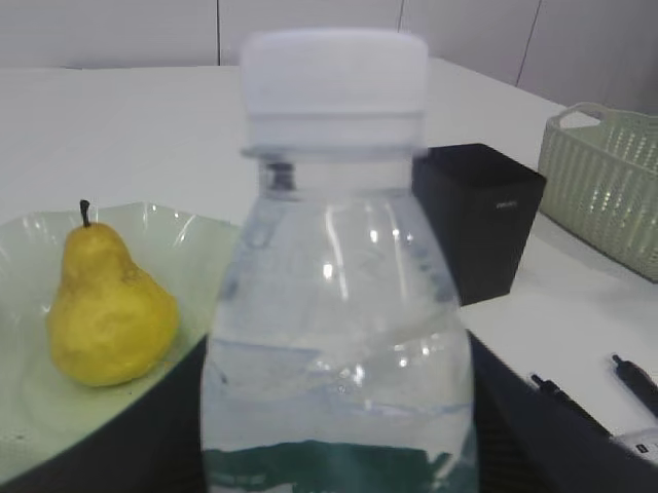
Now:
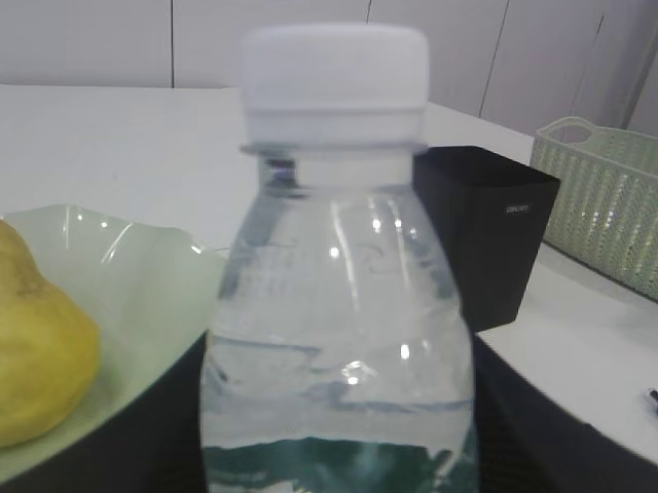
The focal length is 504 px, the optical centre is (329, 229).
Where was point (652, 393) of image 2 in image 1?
[613, 357]
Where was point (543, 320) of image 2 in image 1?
[533, 293]
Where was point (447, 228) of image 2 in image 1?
[445, 221]
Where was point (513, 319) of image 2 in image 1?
[507, 292]
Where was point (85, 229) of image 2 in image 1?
[160, 218]
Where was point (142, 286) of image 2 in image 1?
[203, 265]
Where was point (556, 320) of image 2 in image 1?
[546, 293]
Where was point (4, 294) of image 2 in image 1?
[113, 279]
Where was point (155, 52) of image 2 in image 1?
[202, 31]
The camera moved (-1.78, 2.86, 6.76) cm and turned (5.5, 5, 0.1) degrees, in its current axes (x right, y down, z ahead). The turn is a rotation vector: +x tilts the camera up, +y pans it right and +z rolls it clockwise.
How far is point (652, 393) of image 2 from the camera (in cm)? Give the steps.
Match in image 1: (613, 357)
Lens distortion: small
Corrected for the turn = (613, 357) rotated by (-5.5, -5, -0.1) degrees = (565, 403)
Disparity in x = 565 − 652 = -87 px
Pixels from centre = 565 − 329 = 236 px
Depth = (focal length × move right − pixels from centre × move ahead) ÷ disparity = (504 × (-1.78) − 236 × 6.76) ÷ (-87) = (-897.12 − 1595.36) ÷ (-87) = -2492.48 ÷ (-87) = 28.6 cm
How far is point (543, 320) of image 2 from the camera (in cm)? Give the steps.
Match in image 1: (533, 293)
Lens distortion: small
Corrected for the turn = (533, 293) rotated by (-5.5, -5, -0.1) degrees = (486, 340)
Disparity in x = 486 − 543 = -57 px
Pixels from centre = 486 − 329 = 157 px
Depth = (focal length × move right − pixels from centre × move ahead) ÷ disparity = (504 × (-1.78) − 157 × 6.76) ÷ (-57) = (-897.12 − 1061.32) ÷ (-57) = -1958.44 ÷ (-57) = 34.4 cm
